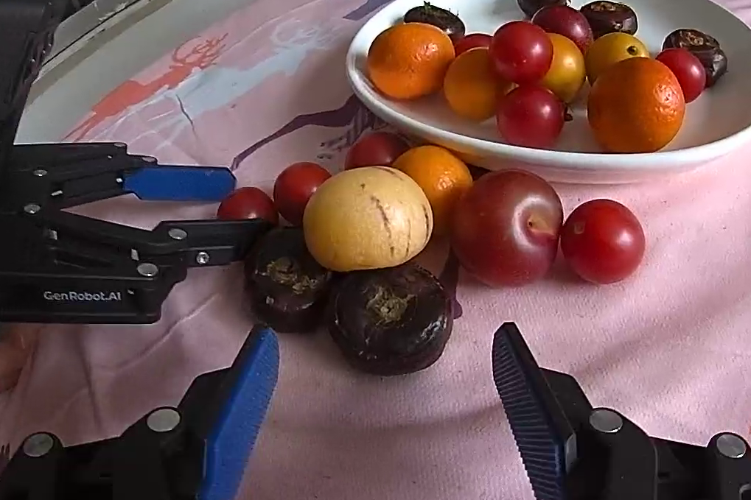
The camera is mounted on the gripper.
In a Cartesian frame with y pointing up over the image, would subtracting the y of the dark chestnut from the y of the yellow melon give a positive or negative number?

Positive

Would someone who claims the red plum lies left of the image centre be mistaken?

Yes

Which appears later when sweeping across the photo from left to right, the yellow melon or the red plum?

The red plum

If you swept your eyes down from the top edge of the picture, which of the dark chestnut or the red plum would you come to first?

The red plum

